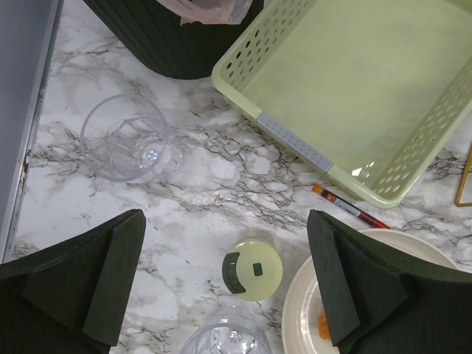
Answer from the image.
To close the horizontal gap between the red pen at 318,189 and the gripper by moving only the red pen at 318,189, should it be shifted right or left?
left
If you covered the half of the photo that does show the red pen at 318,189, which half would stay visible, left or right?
left
